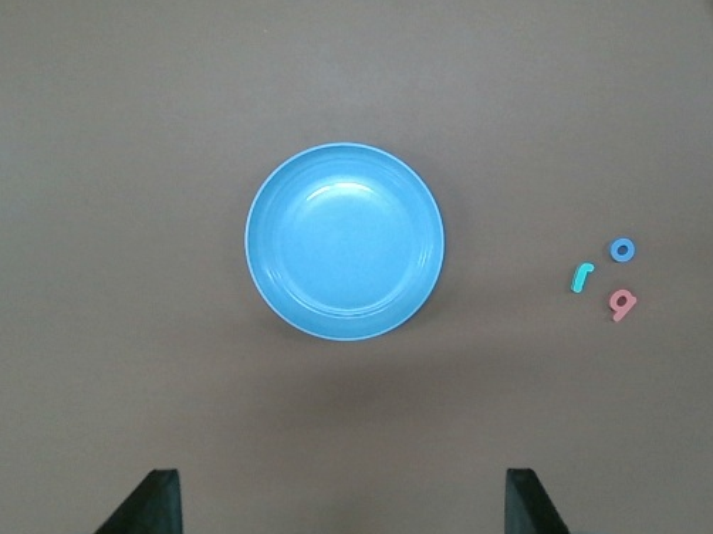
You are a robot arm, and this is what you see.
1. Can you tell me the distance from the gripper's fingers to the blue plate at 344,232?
0.415 metres
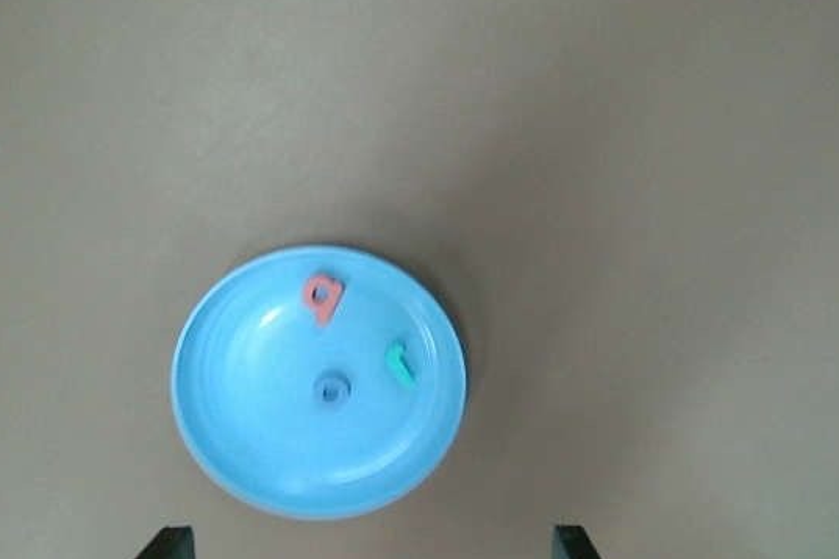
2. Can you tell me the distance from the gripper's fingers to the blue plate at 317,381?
0.269 metres
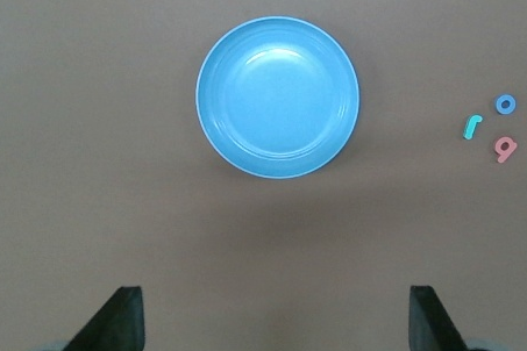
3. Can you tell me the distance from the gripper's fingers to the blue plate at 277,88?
0.414 metres
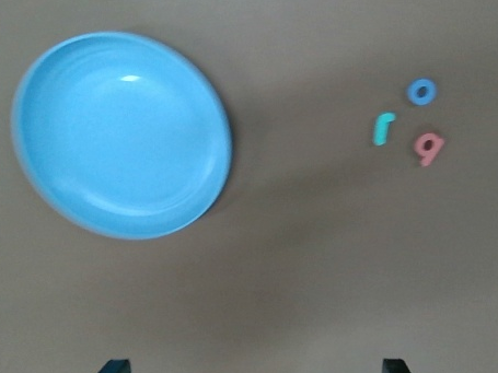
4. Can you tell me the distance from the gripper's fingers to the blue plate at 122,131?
0.321 metres
